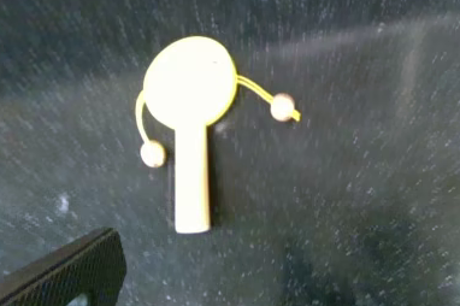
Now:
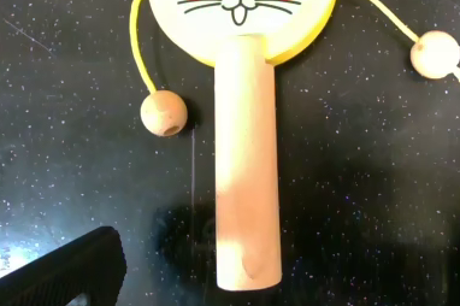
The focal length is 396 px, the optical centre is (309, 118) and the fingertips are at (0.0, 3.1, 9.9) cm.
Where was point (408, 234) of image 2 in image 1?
[280, 201]
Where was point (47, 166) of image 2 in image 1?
[96, 192]
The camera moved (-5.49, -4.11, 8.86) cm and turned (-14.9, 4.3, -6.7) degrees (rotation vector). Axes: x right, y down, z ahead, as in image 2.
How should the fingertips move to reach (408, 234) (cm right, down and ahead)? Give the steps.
In image 1: (280, 201)
Lens distortion: small
With the camera's turn undone = (280, 201) rotated by (14.9, -4.3, 6.7) degrees = (247, 92)
Disparity in x = 247 - 408 = -161 px
Pixels from centre = 247 - 309 = -62 px
Depth = (focal length × move right - pixels from centre × move ahead) / disparity = (396 × (-5.49) - (-62) × 8.86) / (-161) = (-2174.04 - (-549.32)) / (-161) = -1624.72 / (-161) = 10.1 cm
Right of the camera = (x - centre x) × depth / focal length = (408 - 309) × 10.1 / 396 = 2.5 cm
Down from the camera = (y - centre y) × depth / focal length = (234 - 118) × 10.1 / 396 = 3.0 cm
From the fingertips = (right, down, depth) - fingertips = (2.5, 3.0, 10.1) - (0.0, 3.1, 9.9) = (2.5, -0.1, 0.2) cm
Is that point where the fingertips would close? maybe
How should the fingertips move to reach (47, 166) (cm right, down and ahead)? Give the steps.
In image 1: (96, 192)
Lens distortion: small
With the camera's turn undone = (96, 192) rotated by (14.9, -4.3, 6.7) degrees = (56, 61)
Disparity in y = 61 - 166 = -105 px
Pixels from centre = 61 - 118 = -57 px
Depth = (focal length × move down - pixels from centre × move ahead) / disparity = (396 × (-4.11) - (-57) × 8.86) / (-105) = (-1627.56 - (-505.02)) / (-105) = -1122.54 / (-105) = 10.7 cm
Right of the camera = (x - centre x) × depth / focal length = (47 - 309) × 10.7 / 396 = -7.1 cm
Down from the camera = (y - centre y) × depth / focal length = (166 - 118) × 10.7 / 396 = 1.3 cm
From the fingertips = (right, down, depth) - fingertips = (-7.1, 1.3, 10.7) - (0.0, 3.1, 9.9) = (-7.1, -1.8, 0.8) cm
Is that point where the fingertips would close? no
